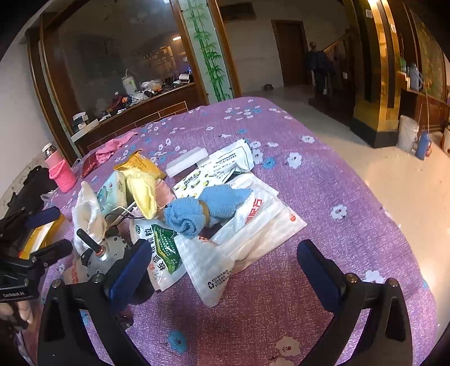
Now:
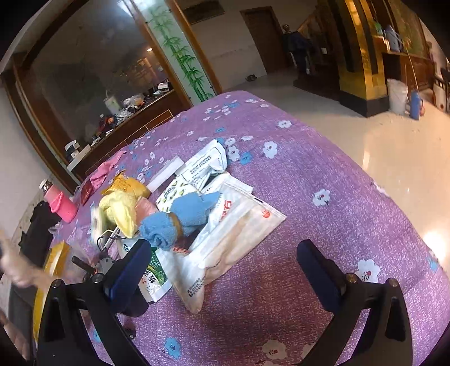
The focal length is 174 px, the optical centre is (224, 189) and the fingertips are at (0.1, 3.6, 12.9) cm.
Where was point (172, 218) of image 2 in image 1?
[203, 206]
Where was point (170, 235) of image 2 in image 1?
[200, 223]
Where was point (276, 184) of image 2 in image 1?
[297, 193]
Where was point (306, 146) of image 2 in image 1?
[329, 164]
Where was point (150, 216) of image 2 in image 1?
[178, 200]
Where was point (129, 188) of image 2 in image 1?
[144, 169]
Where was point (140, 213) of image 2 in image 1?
[159, 196]
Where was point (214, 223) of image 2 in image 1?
[240, 219]
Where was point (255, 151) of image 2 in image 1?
[279, 159]
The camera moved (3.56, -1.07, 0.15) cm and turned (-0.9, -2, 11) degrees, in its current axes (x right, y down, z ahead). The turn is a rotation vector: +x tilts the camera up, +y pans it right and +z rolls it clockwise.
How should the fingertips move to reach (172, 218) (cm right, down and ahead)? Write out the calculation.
In image 1: (203, 206)
Lens distortion: small
Without the rotation = (203, 206) rotated by (0.9, 2, -11) degrees = (212, 206)
Parallax in x = 212 − 172 = 40 px
Pixels from centre = 212 − 224 = -12 px
Depth = (focal length × move right − pixels from centre × move ahead) / parallax = (174 × 3.56 − (-12) × 0.15) / 40 = (619.44 − (-1.8)) / 40 = 621.24 / 40 = 15.5 cm
Right of the camera ≈ -4.8 cm
Down from the camera ≈ 2.6 cm
Offset = (right, down, depth) − fingertips = (-4.8, 2.6, 15.5) − (0.1, 3.6, 12.9) = (-4.9, -1.0, 2.6) cm
Between the fingers? no
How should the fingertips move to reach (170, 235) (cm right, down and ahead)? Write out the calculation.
In image 1: (200, 223)
Lens distortion: small
Without the rotation = (200, 223) rotated by (0.9, 2, -11) degrees = (213, 223)
Parallax in x = 213 − 170 = 43 px
Pixels from centre = 213 − 224 = -11 px
Depth = (focal length × move right − pixels from centre × move ahead) / parallax = (174 × 3.56 − (-11) × 0.15) / 43 = (619.44 − (-1.65)) / 43 = 621.09 / 43 = 14.4 cm
Right of the camera ≈ -4.7 cm
Down from the camera ≈ 4.0 cm
Offset = (right, down, depth) − fingertips = (-4.7, 4.0, 14.4) − (0.1, 3.6, 12.9) = (-4.8, 0.4, 1.5) cm
Between the fingers? maybe
